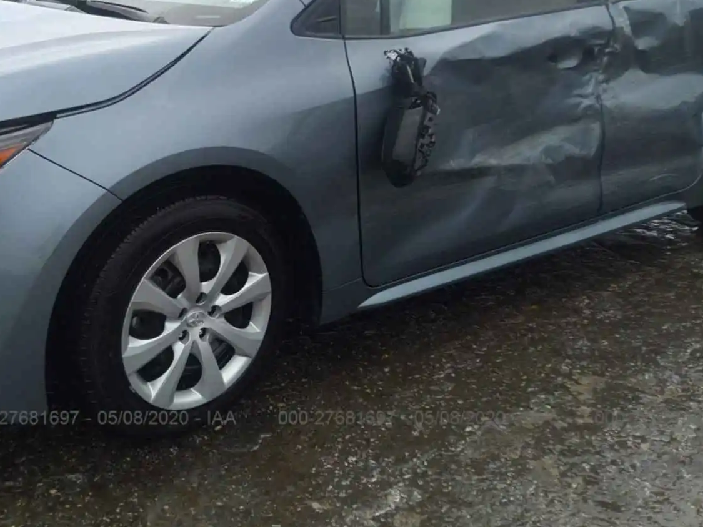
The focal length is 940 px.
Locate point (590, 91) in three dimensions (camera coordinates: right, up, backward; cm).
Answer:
(80, 58, -321)

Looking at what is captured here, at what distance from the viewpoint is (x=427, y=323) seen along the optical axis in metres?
3.31

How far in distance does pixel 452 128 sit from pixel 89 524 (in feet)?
4.90

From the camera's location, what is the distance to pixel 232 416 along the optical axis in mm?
2671

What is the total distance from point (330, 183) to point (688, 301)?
170cm

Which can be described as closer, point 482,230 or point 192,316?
point 192,316

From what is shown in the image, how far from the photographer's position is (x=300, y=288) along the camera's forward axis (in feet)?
8.86

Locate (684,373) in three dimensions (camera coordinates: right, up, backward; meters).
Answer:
(1.03, -0.34, -3.07)

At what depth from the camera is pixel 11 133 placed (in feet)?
6.72

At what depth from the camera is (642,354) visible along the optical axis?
318 cm

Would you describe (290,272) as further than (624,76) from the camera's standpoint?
No

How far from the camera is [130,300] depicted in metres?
2.25

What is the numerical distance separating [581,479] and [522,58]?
1.29 m

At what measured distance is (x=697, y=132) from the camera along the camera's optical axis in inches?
145

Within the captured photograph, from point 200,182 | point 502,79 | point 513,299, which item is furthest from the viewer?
point 513,299

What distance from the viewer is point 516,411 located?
280 centimetres

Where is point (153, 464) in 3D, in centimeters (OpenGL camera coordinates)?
(-51, -52, -243)

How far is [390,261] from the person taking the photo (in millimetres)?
2801

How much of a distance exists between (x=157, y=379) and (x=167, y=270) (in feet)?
0.93

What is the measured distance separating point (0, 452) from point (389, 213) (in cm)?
125

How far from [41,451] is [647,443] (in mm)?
1628

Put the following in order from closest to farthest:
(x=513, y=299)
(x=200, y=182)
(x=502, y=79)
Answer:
(x=200, y=182) → (x=502, y=79) → (x=513, y=299)

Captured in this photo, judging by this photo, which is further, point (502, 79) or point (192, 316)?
point (502, 79)
